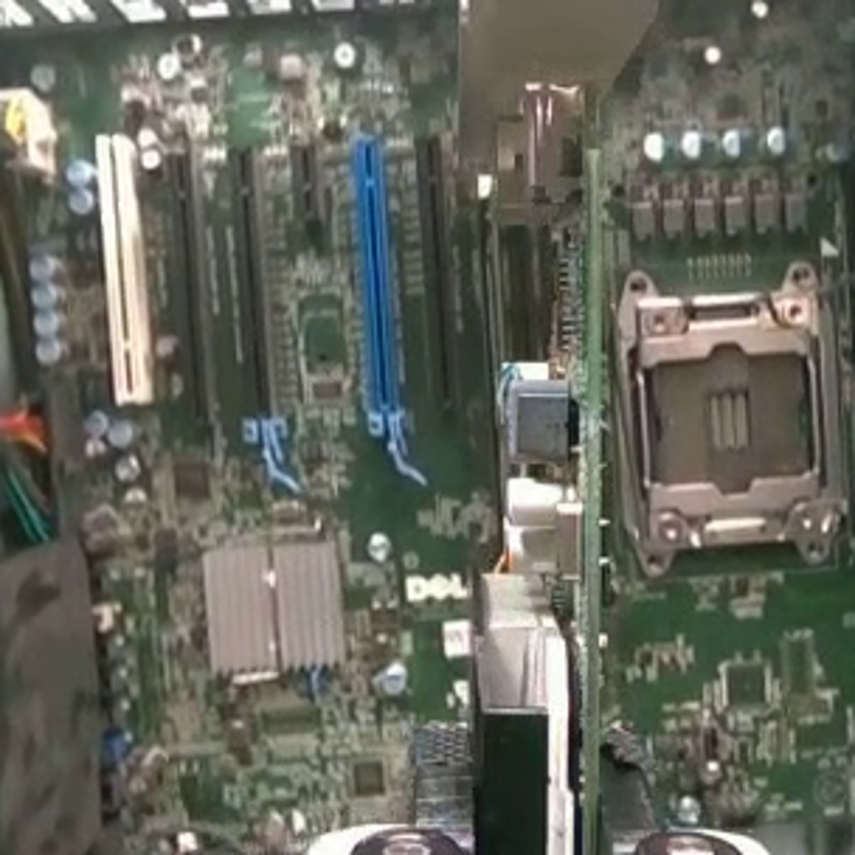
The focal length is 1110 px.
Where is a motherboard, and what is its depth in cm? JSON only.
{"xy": [293, 313], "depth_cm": 37.2}
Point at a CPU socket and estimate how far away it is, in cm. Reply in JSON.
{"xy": [724, 375], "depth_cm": 37.5}
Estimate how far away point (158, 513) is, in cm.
37.2
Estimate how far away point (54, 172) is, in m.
0.365
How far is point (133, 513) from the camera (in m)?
0.372
